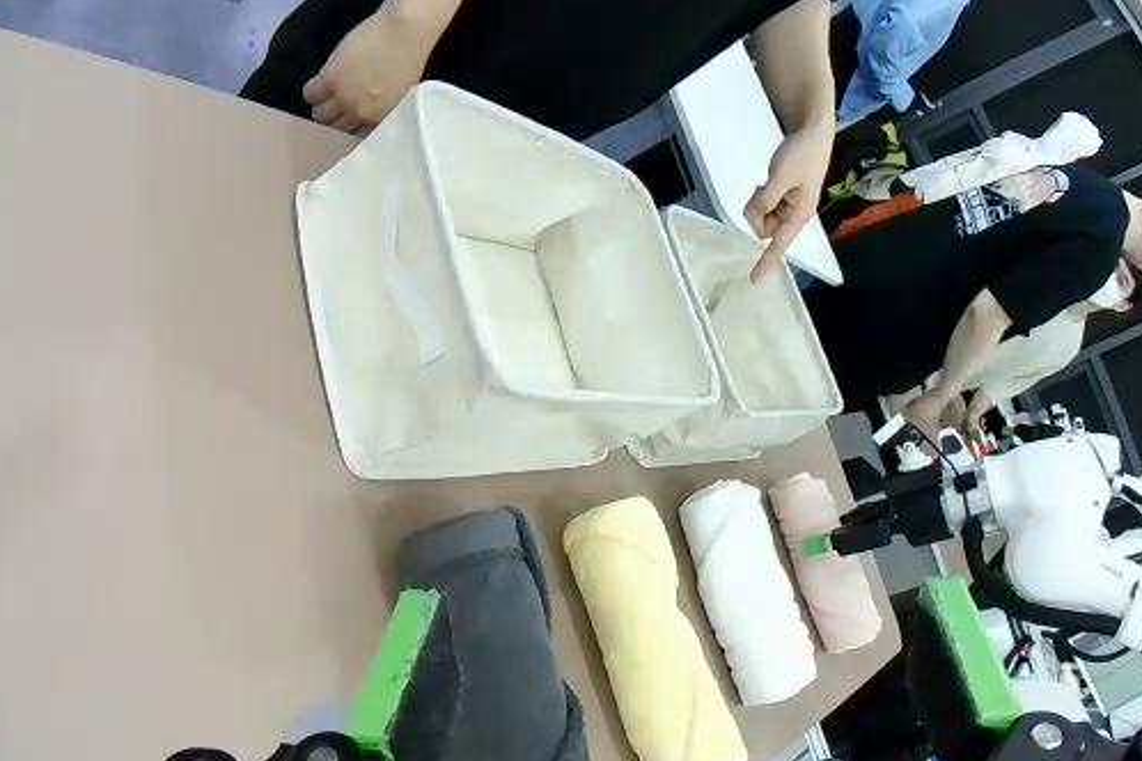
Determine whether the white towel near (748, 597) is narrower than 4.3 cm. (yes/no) no
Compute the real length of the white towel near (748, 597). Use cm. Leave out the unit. 21.1
